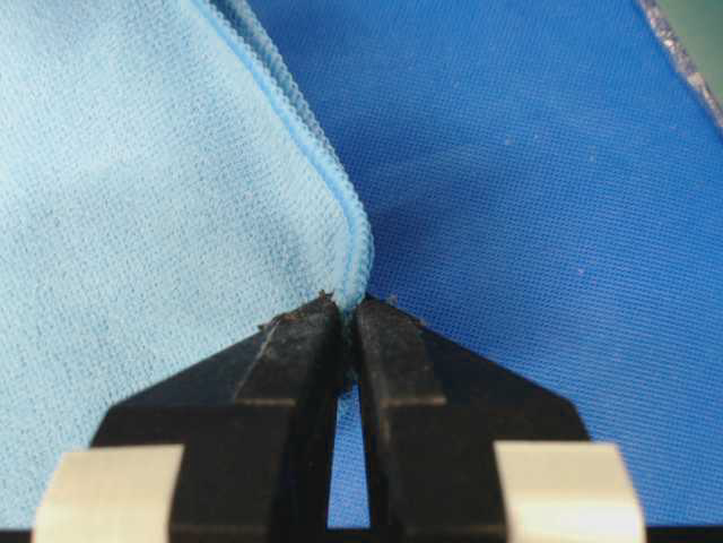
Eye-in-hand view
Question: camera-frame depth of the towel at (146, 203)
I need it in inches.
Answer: 7.5 inches.

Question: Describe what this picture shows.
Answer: A black gripper is pinching the edge of a light blue cloth over a darker blue woven surface.

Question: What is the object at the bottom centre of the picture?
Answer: A black two-fingered gripper

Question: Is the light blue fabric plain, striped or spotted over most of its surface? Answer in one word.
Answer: Plain

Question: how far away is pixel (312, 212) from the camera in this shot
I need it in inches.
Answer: 6.9 inches.

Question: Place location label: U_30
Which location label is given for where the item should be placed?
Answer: The item should be placed at U_30.

